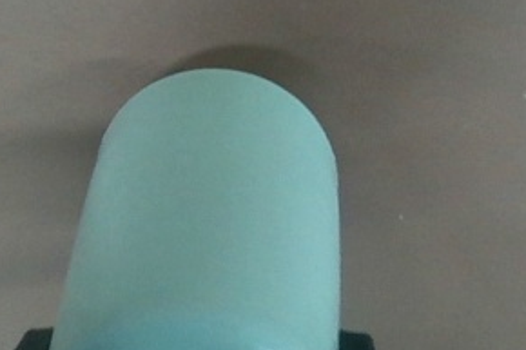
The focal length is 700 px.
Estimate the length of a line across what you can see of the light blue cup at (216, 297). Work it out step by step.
Real size ≈ 5.6 cm
Edges: (64, 292), (337, 302)
Size in pixels = sqrt((337 - 64)^2 + (302 - 292)^2) = 273 px
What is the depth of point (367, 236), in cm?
24.0
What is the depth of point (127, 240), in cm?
14.0
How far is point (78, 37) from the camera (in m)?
0.210
